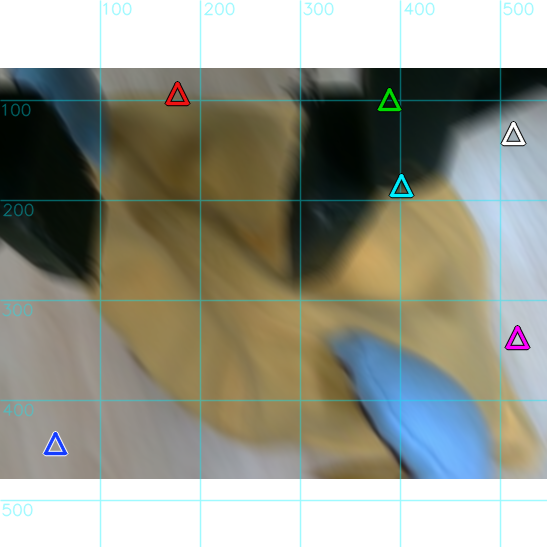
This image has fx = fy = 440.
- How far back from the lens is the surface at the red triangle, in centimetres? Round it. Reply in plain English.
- That's 25 centimetres.
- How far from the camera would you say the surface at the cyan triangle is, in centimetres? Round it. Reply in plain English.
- Maybe 7 centimetres.
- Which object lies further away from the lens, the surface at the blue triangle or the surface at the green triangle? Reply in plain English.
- That's the surface at the blue triangle.
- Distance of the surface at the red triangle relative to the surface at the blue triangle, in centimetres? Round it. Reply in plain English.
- I'd say 22 centimetres.
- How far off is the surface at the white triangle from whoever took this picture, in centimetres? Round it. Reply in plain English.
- It's 22 centimetres away.
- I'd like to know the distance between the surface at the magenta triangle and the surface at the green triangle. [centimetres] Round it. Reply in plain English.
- Around 20 centimetres.
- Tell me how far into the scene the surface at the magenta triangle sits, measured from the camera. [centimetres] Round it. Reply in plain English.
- The surface at the magenta triangle sits about 22 centimetres away.
